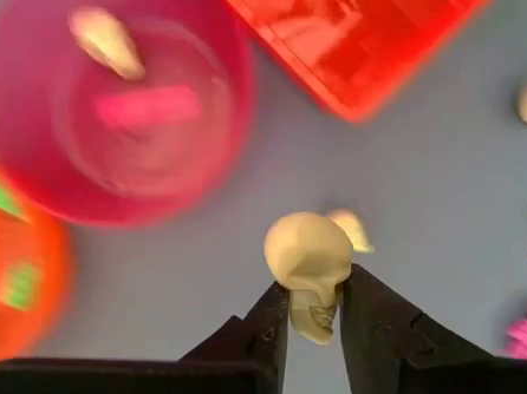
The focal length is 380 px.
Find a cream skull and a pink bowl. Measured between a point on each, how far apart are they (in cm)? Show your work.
Cream skull: pixel (308, 256), depth: about 8.9 cm
Pink bowl: pixel (111, 112), depth: about 20.0 cm
Offset in the image plane: about 11.0 cm
Depth offset = 20.0 - 8.9 = 11.1 cm
Straight-line distance = sqrt(offset in the image plane^2 + depth offset^2) = sqrt(11.0^2 + 11.1^2) = 15.6 cm
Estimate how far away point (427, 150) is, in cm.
19.6
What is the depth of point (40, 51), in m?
0.18
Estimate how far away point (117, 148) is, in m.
0.20
